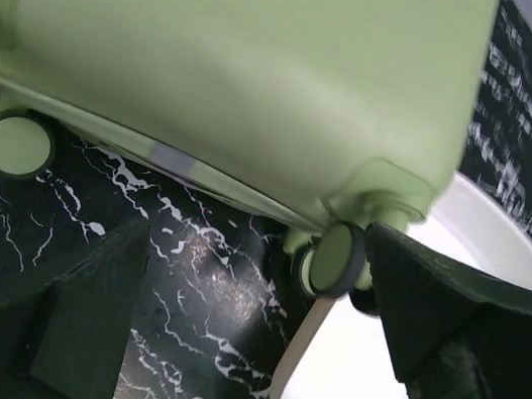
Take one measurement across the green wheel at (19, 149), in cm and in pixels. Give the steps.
Actual size ~ 5.6 cm
Edge pixels: (19, 111), (19, 179)
Apparent size = 179 - 111 = 68 px
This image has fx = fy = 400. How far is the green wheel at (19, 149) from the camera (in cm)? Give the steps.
Depth = focal length * actual size / apparent size = 400 * 5.6 / 68 = 32.9 cm
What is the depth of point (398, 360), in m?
0.11
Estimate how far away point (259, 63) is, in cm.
21.2
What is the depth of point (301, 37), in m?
0.22
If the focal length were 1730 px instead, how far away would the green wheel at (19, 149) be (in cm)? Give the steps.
Depth = focal length * actual size / apparent size = 1730 * 5.6 / 68 = 142.5 cm
